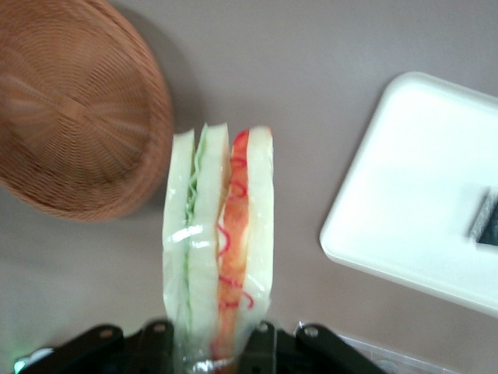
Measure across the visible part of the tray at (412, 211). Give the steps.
Actual size ≈ 27.9 cm
Edges: (405, 285), (471, 91)
Apparent size = √((471 - 405)² + (285 - 91)²) = 205 px
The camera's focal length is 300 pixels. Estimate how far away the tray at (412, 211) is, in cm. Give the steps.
Depth = focal length · actual size / apparent size = 300 · 27.9 / 205 = 40.8 cm
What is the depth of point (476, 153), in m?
0.38
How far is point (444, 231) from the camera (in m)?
0.42
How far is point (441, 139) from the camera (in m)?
0.38
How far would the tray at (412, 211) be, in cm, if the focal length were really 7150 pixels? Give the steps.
Depth = focal length · actual size / apparent size = 7150 · 27.9 / 205 = 973.1 cm
